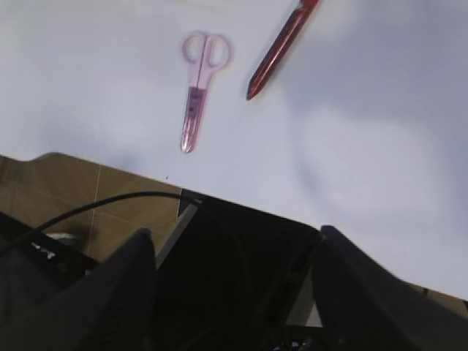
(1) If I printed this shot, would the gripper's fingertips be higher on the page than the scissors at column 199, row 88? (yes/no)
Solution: No.
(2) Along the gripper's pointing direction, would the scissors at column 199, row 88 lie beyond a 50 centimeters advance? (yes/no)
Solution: No.
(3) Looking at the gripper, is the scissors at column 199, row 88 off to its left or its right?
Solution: left
